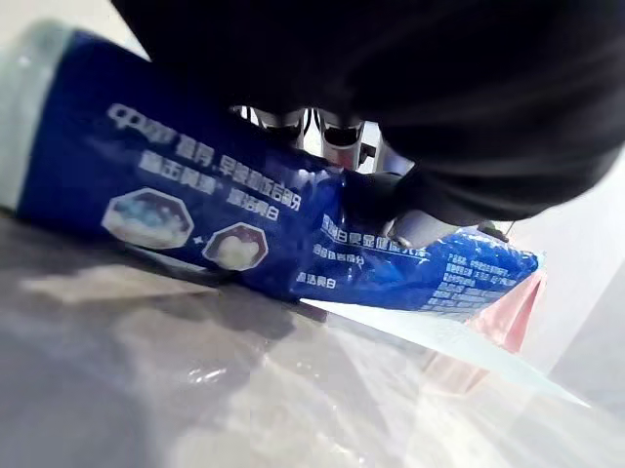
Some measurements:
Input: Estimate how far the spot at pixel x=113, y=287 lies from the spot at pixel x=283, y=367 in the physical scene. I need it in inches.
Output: 1.5 in
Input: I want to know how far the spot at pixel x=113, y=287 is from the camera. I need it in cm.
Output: 5.8 cm
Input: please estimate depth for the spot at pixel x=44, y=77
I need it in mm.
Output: 56 mm
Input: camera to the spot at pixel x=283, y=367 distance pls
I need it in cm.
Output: 6.2 cm
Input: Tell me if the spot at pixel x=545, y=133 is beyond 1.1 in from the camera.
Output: yes
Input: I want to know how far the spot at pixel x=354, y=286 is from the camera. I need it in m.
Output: 0.102 m
